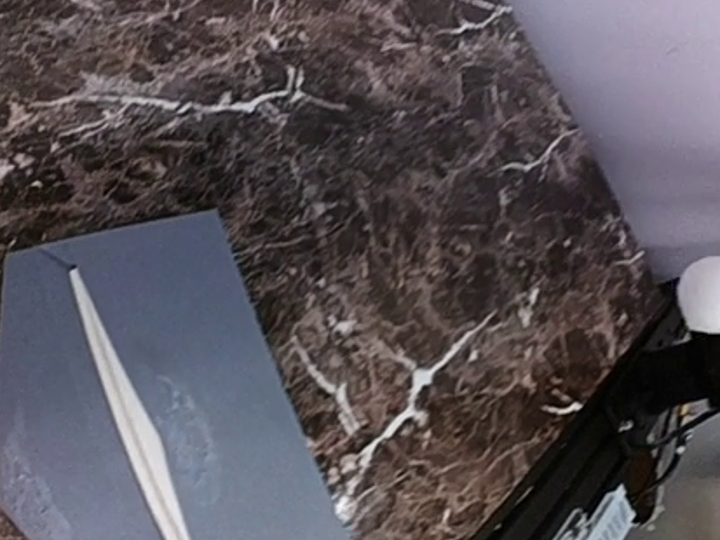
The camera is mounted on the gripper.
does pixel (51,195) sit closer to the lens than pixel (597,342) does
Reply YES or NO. YES
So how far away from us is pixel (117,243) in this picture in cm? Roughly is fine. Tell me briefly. From the lens, pixel (117,243) is about 30 centimeters away.
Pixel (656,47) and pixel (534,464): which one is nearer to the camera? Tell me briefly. Weighing pixel (656,47) against pixel (534,464) for camera distance, the nearer is pixel (534,464).
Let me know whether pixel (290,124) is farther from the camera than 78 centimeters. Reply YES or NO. NO
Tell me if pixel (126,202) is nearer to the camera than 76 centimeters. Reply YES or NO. YES
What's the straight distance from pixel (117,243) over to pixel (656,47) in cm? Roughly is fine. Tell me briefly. Pixel (117,243) and pixel (656,47) sit about 65 centimeters from each other.
